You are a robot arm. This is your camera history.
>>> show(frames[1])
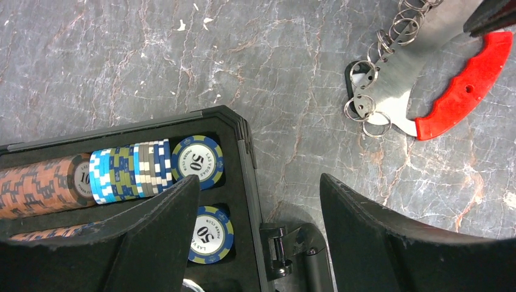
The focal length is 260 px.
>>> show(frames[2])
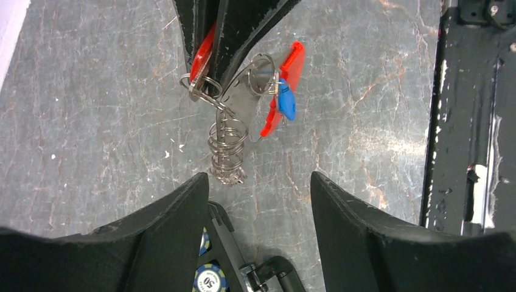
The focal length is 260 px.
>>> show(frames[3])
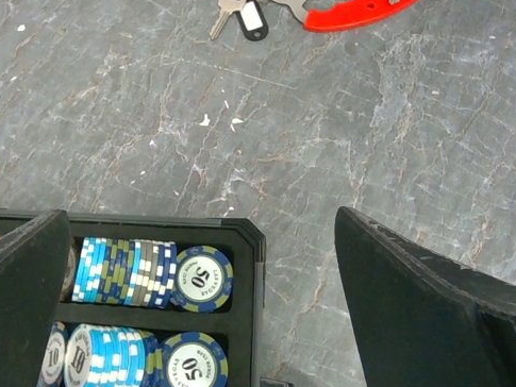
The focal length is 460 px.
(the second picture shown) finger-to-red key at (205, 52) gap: 3.2 inches
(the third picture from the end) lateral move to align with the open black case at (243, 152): Left by 0.4 inches
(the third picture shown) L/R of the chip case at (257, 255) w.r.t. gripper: Right
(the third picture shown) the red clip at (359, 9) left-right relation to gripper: Right
